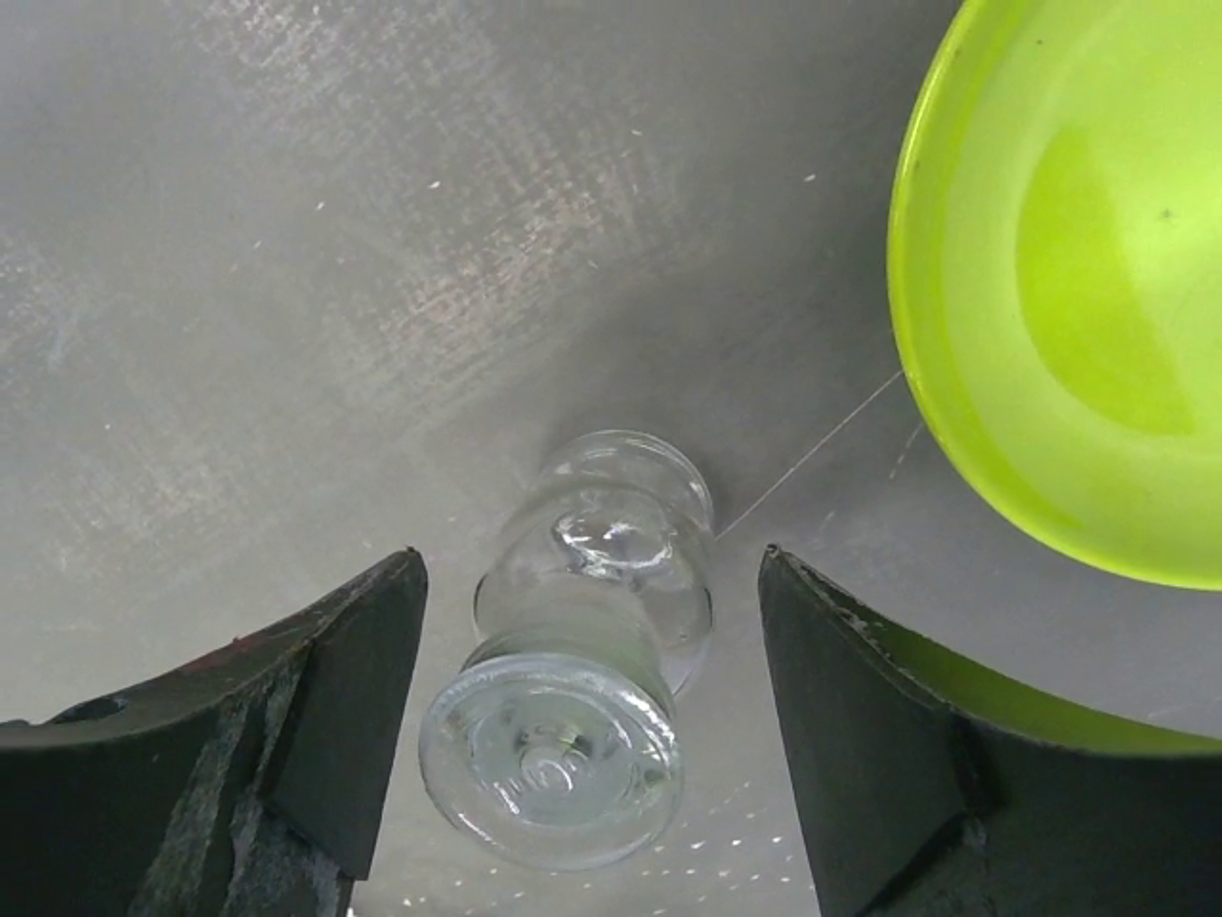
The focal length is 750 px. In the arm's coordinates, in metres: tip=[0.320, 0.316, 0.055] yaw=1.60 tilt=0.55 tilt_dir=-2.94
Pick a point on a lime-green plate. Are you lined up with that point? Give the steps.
Lime-green plate: pixel (1054, 258)
Going straight down, the gripper lands at: (592, 566)
Error right in the image ≈ 0.090 m
Error up in the image ≈ 0.059 m
Image right, in the arm's axes = (cos(yaw), sin(yaw)) = (cos(1.60), sin(1.60)) = (-0.029, 1.000)
Image up, in the arm's axes = (-sin(yaw), cos(yaw)) = (-1.000, -0.029)
Move = error right * image right + error up * image up = 0.090 * (-0.029, 1.000) + 0.059 * (-1.000, -0.029) = (-0.062, 0.088) m
Target = tip + move = (0.320, 0.316) + (-0.062, 0.088) = (0.258, 0.404) m
Length of the move = sqrt((-0.062)^2 + 0.088^2) = 0.108 m
Lined up (within 0.02 m)? 0.108 >= 0.02, so no
